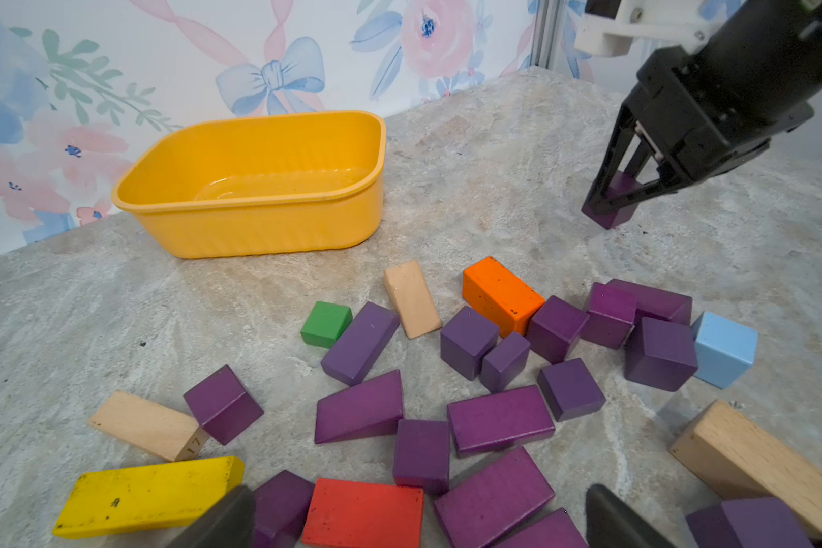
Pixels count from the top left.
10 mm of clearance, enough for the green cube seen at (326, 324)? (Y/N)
N.
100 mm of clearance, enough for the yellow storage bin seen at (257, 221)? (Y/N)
N.
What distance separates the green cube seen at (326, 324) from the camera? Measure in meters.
Approximately 0.259 m.
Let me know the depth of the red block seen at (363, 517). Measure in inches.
I'd estimate 6.9 in.
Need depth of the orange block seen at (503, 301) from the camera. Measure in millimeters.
Maybe 243 mm.
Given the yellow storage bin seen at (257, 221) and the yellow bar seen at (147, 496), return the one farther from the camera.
I'd go with the yellow storage bin.
